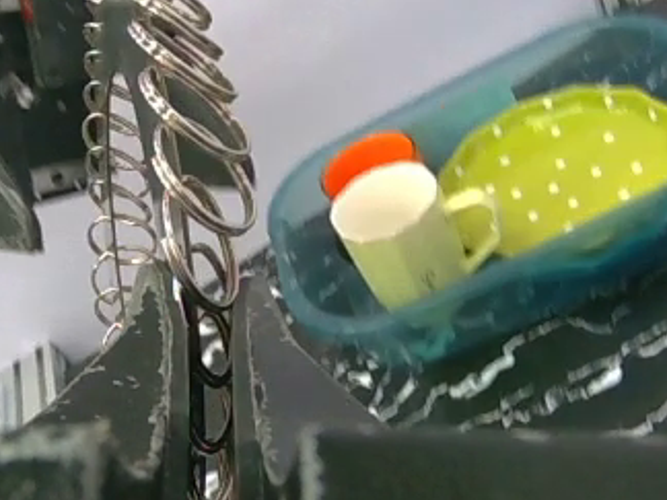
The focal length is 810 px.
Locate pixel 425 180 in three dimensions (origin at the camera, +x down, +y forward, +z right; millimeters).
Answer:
(-52, 604, 66)

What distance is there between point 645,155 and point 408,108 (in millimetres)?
200

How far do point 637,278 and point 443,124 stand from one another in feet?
0.72

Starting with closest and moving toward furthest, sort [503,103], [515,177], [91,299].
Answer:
[515,177] < [503,103] < [91,299]

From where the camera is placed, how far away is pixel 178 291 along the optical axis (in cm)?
13.0

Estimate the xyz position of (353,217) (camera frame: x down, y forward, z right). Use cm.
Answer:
(-2.5, 61.0, 1.3)

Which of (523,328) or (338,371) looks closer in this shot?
(523,328)

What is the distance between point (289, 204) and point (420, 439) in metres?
0.69

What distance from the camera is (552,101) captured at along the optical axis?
0.73 meters

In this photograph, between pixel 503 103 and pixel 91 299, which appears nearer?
pixel 503 103

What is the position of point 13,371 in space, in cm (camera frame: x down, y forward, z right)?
(13.4, 85.6, -34.9)

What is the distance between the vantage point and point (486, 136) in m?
0.74

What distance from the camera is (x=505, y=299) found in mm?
617

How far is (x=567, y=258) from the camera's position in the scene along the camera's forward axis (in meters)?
0.59

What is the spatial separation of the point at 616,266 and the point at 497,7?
0.37 m

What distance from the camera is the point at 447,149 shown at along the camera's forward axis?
2.459ft

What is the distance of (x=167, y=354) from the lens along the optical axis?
0.10m

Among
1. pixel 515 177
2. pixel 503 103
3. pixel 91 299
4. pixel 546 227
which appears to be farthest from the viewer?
pixel 91 299

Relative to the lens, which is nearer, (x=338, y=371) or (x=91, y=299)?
(x=338, y=371)

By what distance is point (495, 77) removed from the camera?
74.2 centimetres

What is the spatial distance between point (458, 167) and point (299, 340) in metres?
0.21

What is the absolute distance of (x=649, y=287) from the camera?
1.986 feet

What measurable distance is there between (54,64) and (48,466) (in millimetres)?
313
